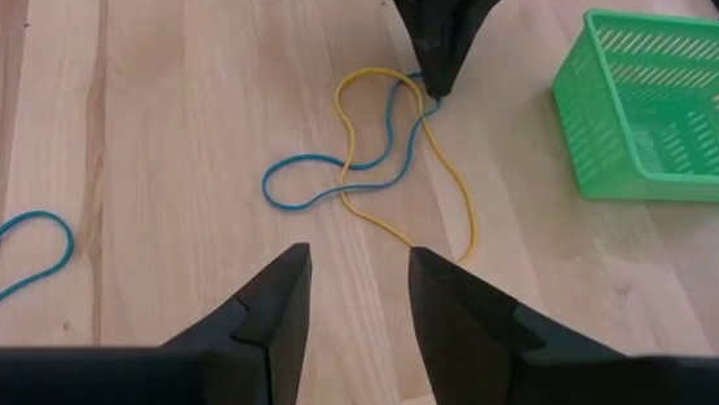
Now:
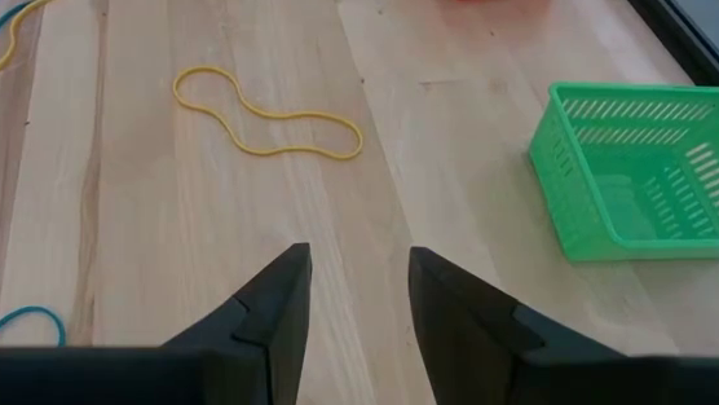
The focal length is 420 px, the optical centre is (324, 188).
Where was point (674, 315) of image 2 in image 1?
[682, 255]
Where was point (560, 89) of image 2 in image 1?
[596, 17]
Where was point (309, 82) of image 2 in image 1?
[327, 0]
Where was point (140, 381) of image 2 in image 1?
on the gripper
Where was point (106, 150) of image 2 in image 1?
[113, 58]
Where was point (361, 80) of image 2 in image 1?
[382, 3]
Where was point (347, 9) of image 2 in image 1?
out of view
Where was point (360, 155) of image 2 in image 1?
[378, 80]
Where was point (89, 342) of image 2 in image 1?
[99, 254]
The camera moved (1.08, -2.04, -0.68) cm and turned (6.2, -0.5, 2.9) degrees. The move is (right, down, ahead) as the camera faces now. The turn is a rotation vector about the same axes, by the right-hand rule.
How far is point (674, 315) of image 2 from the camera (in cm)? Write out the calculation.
In image 1: (682, 255)
Lens distortion: small
Corrected for the turn = (682, 255) rotated by (-6.2, 0.5, -2.9) degrees = (700, 284)
Disparity in y = 284 - 315 = -31 px
Pixels from centre = 284 - 188 = 96 px
Depth = (focal length * move down - pixels from centre * move ahead) / disparity = (420 * (-2.04) - 96 * (-0.68)) / (-31) = (-856.8 - (-65.28)) / (-31) = -791.52 / (-31) = 25.5 cm
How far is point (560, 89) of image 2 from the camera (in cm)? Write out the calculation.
In image 1: (596, 17)
Lens distortion: small
Corrected for the turn = (596, 17) rotated by (-6.2, 0.5, -2.9) degrees = (583, 54)
Disparity in y = 54 - 89 = -35 px
Pixels from centre = 54 - 188 = -134 px
Depth = (focal length * move down - pixels from centre * move ahead) / disparity = (420 * (-2.04) - (-134) * (-0.68)) / (-35) = (-856.8 - 91.12) / (-35) = -947.92 / (-35) = 27.1 cm
